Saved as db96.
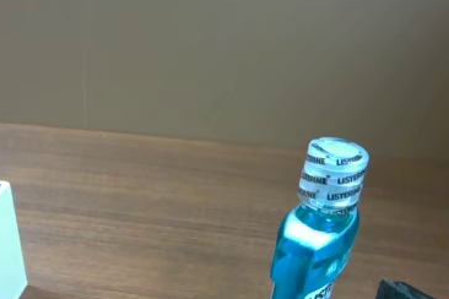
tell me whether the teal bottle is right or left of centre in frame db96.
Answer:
right
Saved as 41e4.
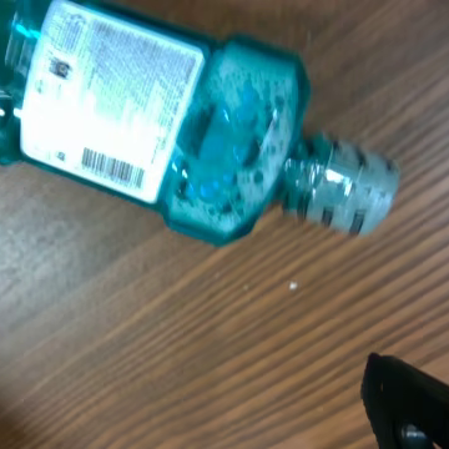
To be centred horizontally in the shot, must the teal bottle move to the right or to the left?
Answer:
right
